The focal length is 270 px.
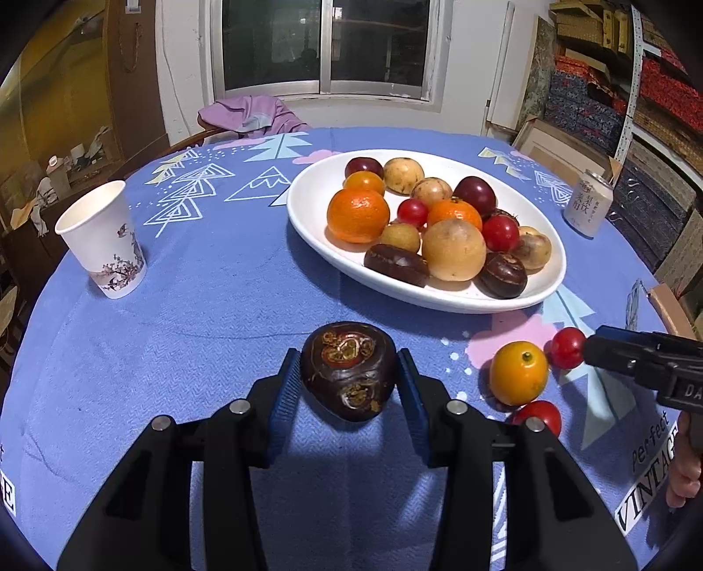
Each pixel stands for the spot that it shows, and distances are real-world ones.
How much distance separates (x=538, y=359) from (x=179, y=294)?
0.792ft

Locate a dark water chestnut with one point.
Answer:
(349, 371)

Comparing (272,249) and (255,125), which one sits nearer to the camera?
(272,249)

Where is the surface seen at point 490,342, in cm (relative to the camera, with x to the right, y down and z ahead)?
(9.6, 3.6, 16.1)

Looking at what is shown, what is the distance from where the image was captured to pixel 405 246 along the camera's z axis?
0.601 feet

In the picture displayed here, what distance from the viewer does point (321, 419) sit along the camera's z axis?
127 millimetres

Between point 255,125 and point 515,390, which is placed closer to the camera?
point 515,390

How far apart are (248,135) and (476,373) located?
3.413ft

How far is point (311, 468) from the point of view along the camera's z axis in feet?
0.358

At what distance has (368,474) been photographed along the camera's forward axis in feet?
0.355

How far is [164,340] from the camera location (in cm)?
15.0

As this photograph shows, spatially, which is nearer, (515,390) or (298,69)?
(515,390)

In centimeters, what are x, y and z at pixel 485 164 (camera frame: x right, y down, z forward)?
(24.6, -22.2, 39.9)

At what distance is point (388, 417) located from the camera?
0.424 ft

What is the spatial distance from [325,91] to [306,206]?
126.7 centimetres

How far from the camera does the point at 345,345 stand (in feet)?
0.367

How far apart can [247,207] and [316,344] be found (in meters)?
0.208

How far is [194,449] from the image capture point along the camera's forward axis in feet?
0.201
